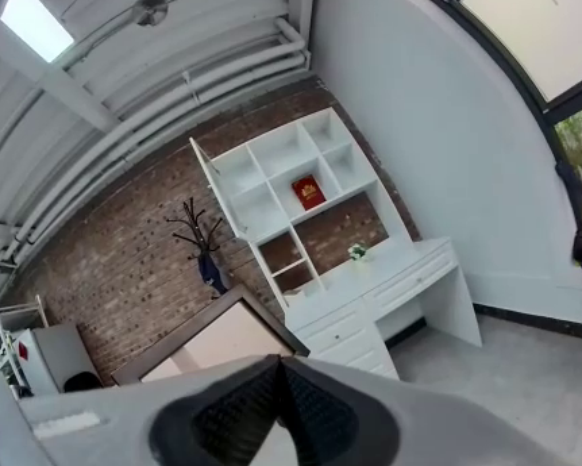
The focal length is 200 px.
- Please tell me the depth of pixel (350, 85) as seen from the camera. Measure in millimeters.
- 1606 millimeters
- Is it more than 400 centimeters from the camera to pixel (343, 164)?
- No
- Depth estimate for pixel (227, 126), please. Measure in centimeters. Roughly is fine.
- 181 centimeters
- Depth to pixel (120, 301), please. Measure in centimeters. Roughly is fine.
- 150 centimeters
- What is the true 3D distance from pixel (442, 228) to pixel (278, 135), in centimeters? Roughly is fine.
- 145 centimeters
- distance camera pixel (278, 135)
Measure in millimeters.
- 1518 millimeters
